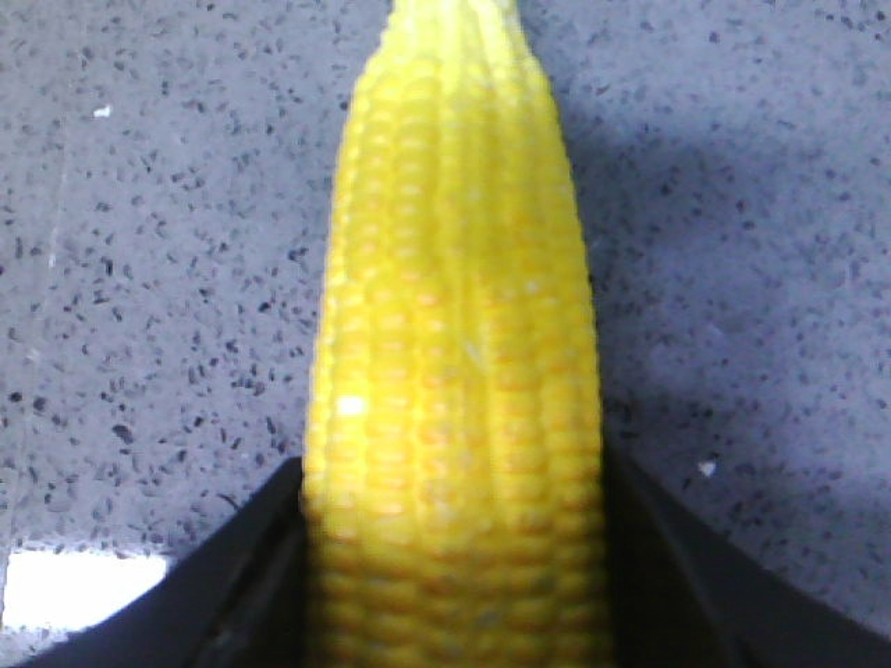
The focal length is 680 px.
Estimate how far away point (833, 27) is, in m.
0.15
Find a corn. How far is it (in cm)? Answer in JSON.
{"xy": [453, 459], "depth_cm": 8.7}
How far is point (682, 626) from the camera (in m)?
0.07
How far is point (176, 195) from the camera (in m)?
0.14
